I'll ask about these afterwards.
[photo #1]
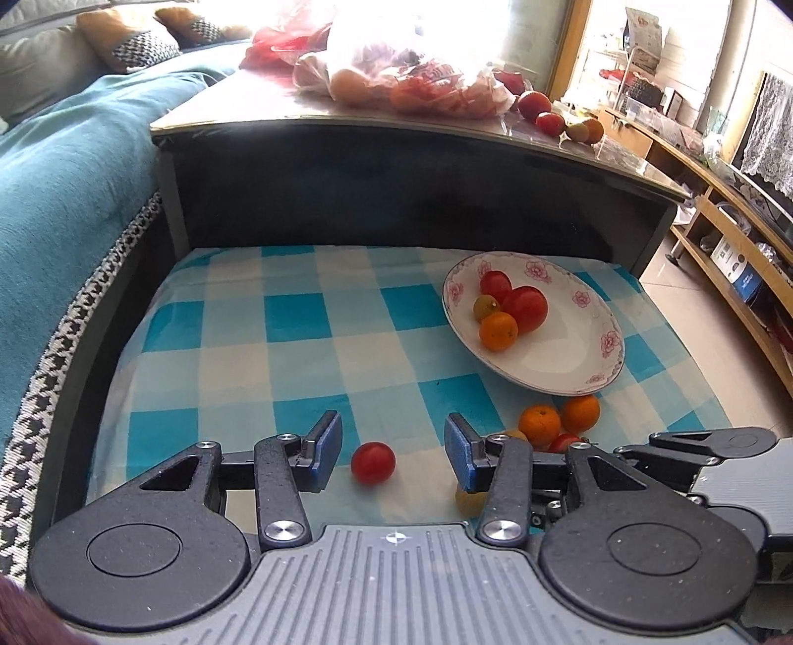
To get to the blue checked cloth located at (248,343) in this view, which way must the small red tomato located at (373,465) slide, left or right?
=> left
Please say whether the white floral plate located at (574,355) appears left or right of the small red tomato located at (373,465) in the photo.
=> right
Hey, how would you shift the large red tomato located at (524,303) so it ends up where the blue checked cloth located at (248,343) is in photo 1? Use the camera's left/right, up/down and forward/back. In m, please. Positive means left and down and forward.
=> [0.229, 0.034, -0.026]
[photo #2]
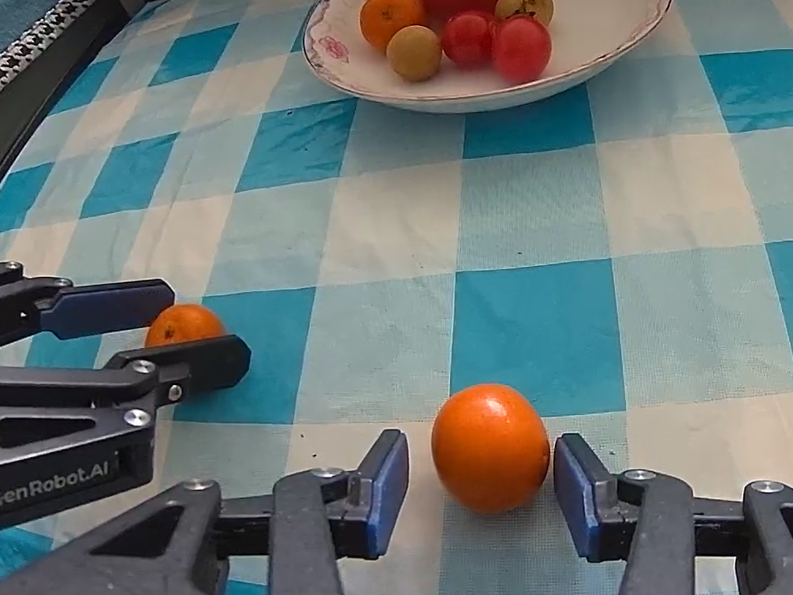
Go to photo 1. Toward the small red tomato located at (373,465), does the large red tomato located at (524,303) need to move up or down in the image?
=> down
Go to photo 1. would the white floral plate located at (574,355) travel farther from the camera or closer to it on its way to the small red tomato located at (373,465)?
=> closer
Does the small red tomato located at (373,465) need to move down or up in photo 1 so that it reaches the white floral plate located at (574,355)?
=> up
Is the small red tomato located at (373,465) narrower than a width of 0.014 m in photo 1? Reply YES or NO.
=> NO
